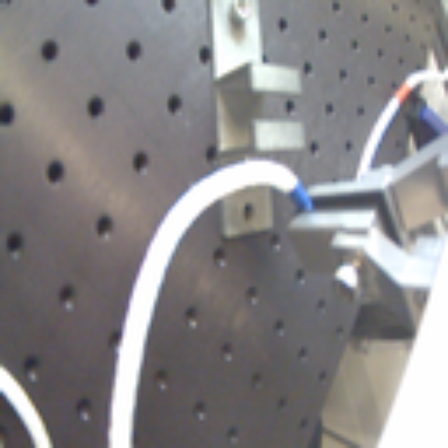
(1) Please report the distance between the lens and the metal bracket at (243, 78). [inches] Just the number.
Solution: 5.8
